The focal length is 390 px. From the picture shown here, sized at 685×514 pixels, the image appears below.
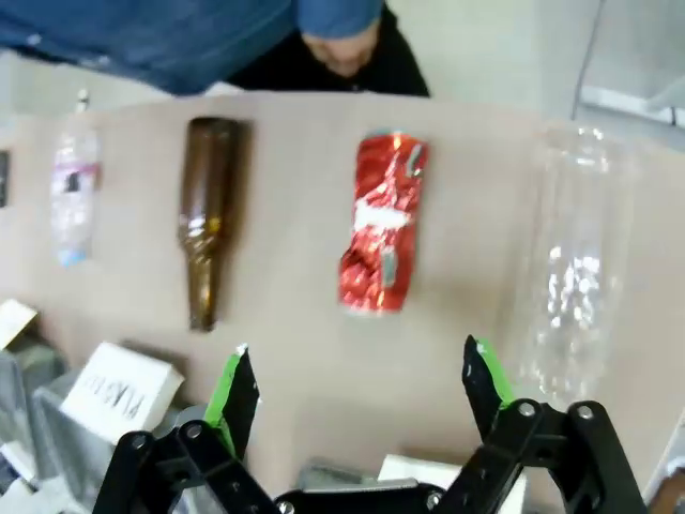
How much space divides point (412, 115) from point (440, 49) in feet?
3.229

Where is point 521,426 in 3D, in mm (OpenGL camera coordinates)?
(46, -42, -88)

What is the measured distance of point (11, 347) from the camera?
1.503 feet

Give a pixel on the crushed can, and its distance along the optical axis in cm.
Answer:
(382, 237), 27.6 cm

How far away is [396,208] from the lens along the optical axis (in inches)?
10.70

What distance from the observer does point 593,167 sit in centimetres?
25.8

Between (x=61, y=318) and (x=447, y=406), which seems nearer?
(x=447, y=406)

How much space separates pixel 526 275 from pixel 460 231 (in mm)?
63

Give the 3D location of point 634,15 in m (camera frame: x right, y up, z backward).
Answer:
(0.973, 0.836, -0.835)

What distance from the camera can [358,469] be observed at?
0.348m

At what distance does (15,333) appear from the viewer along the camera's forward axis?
0.453m

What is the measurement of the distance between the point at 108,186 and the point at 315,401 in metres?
0.352

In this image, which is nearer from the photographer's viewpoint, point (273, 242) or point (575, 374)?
point (575, 374)

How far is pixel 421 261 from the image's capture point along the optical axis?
311 mm

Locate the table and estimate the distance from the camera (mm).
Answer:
(279, 268), 352 mm

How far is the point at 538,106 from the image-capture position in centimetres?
101.3

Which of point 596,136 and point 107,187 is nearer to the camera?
point 596,136

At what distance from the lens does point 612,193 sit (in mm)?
255

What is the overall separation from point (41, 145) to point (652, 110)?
1.518m
